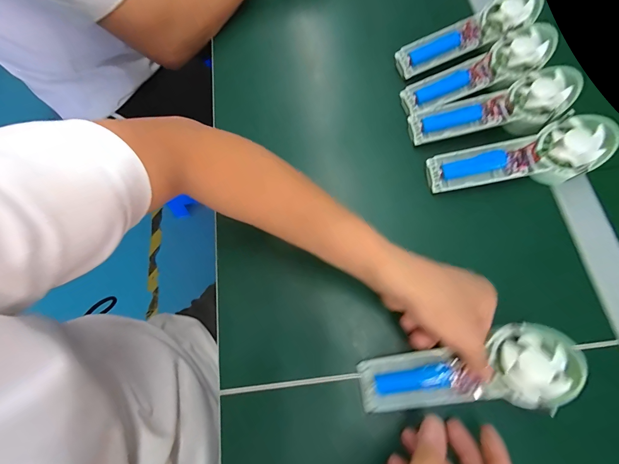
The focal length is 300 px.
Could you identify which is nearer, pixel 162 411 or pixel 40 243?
pixel 40 243

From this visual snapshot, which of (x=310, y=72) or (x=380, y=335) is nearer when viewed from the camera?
(x=380, y=335)

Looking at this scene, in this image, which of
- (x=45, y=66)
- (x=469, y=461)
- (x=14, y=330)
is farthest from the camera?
(x=45, y=66)

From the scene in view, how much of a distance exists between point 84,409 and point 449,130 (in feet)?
1.377

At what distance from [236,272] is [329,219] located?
0.144 m

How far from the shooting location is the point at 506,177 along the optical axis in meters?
0.330

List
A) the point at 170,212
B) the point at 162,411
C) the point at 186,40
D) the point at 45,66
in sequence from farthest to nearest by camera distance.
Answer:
the point at 170,212 > the point at 45,66 > the point at 186,40 > the point at 162,411

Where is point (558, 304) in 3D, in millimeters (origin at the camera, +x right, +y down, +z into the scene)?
(291, 84, 350)

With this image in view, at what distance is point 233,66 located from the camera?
0.563 metres

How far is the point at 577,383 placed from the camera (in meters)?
0.238

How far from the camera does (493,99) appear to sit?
13.79 inches

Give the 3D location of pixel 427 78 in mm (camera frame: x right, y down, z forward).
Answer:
(152, -198, 385)

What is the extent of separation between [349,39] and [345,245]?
1.843 ft

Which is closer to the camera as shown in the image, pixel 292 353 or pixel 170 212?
pixel 292 353

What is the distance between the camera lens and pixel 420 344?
0.256 meters

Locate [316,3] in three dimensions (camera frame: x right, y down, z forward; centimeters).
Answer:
(1.3, -41.9, 54.9)

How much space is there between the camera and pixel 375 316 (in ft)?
1.040

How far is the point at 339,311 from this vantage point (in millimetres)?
323

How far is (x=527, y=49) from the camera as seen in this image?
353 mm

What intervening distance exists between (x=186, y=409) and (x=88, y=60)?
594 millimetres

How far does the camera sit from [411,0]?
24.05 inches

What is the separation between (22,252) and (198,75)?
60.1 cm

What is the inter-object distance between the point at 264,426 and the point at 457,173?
0.383 meters
